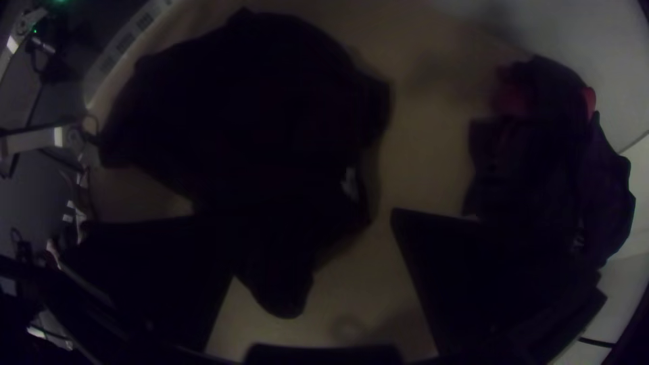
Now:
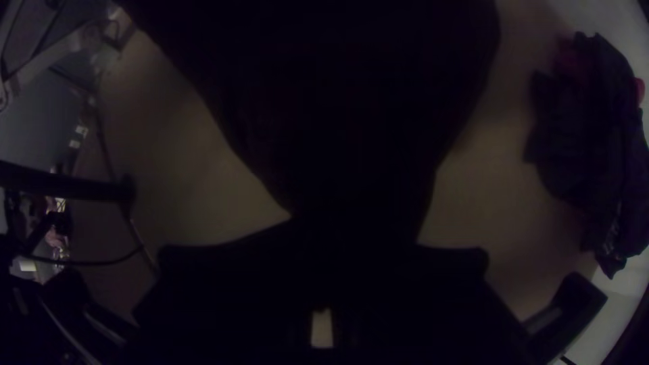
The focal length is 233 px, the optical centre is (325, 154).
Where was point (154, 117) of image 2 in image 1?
[146, 219]
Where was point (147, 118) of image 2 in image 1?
[140, 219]
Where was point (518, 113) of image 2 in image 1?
[454, 172]
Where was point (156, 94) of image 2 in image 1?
[143, 198]
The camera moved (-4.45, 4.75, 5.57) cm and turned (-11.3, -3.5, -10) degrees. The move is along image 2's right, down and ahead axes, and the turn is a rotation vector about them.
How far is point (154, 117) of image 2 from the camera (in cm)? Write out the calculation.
Match in image 1: (146, 219)
Lens distortion: too large to triangulate
Depth by eye ≈ 25.9 cm
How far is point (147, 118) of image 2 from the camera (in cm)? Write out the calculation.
Match in image 1: (140, 219)
Lens distortion: too large to triangulate
Depth by eye ≈ 26.1 cm
